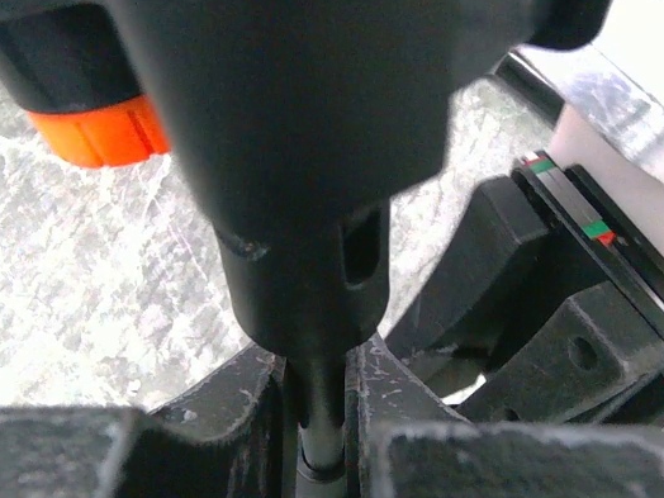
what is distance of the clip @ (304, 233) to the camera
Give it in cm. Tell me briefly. 6.1 centimeters or so.
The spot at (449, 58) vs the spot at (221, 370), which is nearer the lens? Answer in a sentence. The spot at (449, 58) is nearer the lens.
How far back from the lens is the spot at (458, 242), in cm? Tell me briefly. 15.3 centimeters.
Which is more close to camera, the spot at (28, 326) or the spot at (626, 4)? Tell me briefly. The spot at (626, 4), I think.
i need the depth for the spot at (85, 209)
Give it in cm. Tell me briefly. Roughly 37.4 centimeters.
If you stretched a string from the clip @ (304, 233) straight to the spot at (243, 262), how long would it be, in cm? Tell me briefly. About 1.8 centimeters apart.
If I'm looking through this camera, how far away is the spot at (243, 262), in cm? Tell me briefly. Roughly 7.6 centimeters.
